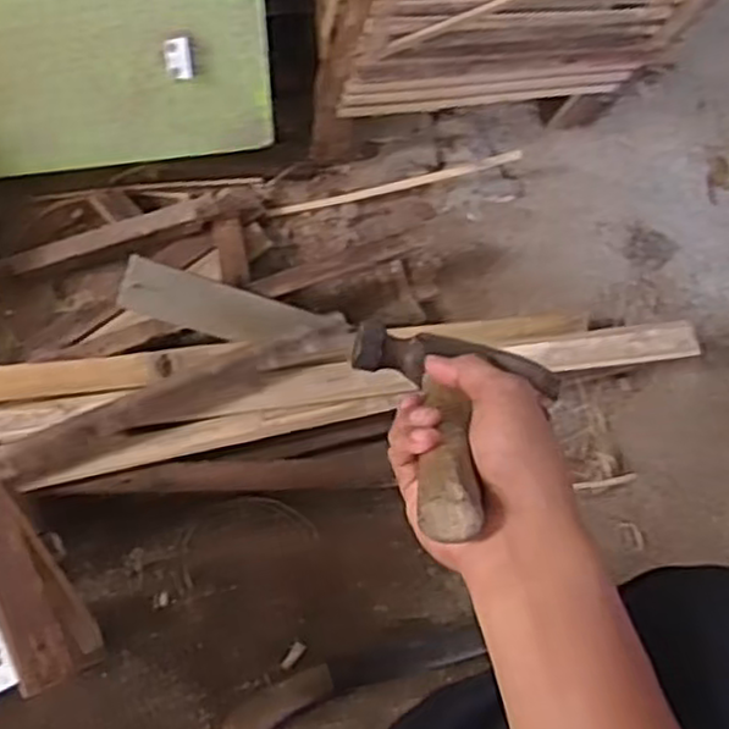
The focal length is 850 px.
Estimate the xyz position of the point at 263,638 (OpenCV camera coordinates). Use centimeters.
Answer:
(-10.3, 27.4, 82.6)

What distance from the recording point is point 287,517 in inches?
33.42

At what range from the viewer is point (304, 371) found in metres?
0.83

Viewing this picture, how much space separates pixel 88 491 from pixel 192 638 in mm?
178

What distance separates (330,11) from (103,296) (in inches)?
13.84

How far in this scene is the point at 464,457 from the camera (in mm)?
407

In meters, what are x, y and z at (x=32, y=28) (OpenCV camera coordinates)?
(-0.305, -0.303, 0.765)

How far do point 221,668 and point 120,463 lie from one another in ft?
0.74

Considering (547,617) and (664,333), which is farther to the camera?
(664,333)

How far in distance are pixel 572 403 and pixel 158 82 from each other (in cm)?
52.5

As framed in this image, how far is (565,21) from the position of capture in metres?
0.79

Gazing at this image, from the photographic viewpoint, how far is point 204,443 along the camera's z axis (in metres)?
0.82

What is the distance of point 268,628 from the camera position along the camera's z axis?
0.83 meters

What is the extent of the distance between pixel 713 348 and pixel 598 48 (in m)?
0.34

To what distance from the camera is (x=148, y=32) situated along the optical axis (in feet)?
2.58

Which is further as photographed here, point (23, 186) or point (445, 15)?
point (23, 186)

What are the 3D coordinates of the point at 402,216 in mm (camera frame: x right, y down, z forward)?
(35, -158, 959)

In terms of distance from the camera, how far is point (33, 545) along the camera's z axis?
64.6 cm

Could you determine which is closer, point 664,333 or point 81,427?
point 81,427

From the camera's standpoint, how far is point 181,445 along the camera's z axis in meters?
0.82

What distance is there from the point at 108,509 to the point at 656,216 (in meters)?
0.67

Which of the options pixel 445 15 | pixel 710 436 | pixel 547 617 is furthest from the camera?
pixel 710 436

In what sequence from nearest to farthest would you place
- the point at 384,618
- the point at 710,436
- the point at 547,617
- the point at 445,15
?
the point at 547,617
the point at 445,15
the point at 384,618
the point at 710,436
